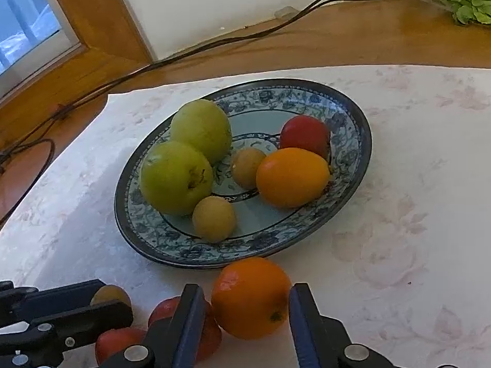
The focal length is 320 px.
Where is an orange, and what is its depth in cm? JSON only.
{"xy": [251, 289], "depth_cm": 12.2}
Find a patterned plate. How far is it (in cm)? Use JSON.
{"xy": [257, 107], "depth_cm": 25.2}
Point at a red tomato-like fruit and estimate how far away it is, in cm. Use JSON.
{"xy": [110, 338], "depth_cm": 12.8}
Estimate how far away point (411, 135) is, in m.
0.191
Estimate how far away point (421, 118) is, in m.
0.198
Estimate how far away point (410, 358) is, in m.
0.110
